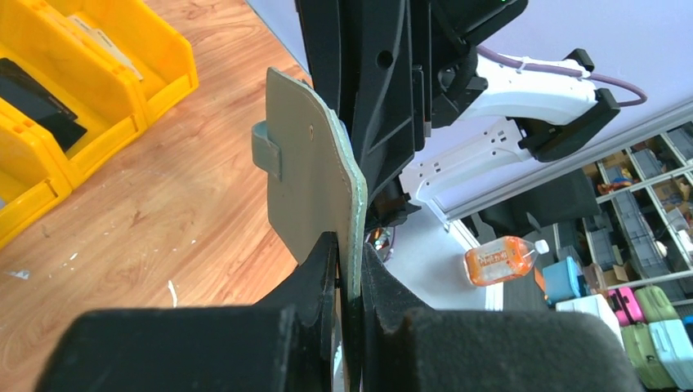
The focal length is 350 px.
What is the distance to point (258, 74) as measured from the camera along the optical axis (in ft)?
2.227

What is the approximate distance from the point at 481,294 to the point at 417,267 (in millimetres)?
283

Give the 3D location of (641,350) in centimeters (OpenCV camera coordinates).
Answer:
(275.9, 144.5, 333.8)

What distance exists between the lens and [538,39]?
0.682 m

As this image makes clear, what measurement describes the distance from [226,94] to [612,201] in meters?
5.588

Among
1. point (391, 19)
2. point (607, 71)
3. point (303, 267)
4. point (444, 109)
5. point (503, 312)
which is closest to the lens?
point (503, 312)

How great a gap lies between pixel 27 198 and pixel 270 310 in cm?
40.3

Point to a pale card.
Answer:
(98,37)

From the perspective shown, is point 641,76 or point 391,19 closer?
point 391,19

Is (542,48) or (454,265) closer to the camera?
(542,48)

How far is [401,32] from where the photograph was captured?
0.573 ft

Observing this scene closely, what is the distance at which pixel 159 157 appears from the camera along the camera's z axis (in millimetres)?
470

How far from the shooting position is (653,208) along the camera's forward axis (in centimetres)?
435.9

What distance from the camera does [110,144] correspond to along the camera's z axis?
0.394m

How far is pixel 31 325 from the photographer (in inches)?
12.56

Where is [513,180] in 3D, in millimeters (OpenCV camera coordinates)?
(397, -47, 868)

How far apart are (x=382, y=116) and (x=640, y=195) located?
5.822 m

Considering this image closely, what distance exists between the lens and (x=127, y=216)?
0.413 metres
